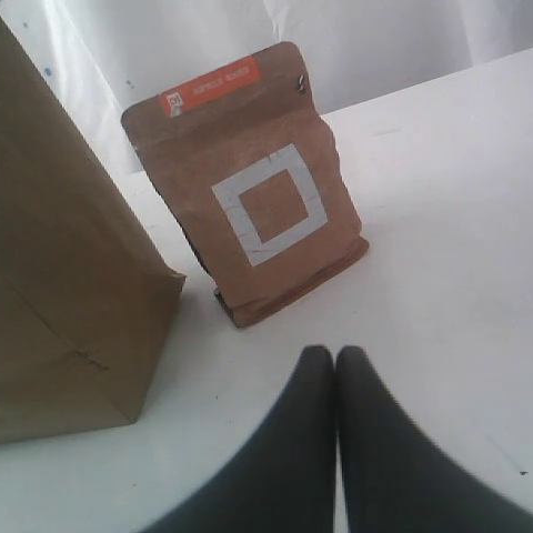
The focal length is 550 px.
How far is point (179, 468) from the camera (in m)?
0.333
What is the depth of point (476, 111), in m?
0.626
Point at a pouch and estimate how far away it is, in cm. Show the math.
Position in the image: (252, 189)
Edges: (178, 221), (337, 153)
Size in pixels = sqrt((337 - 178)**2 + (221 - 153)**2) = 173 px
True size ~ 12.7 cm
Depth = focal length * true size / size in pixels = 550 * 12.7 / 173 = 40.4 cm
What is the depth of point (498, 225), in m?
0.437
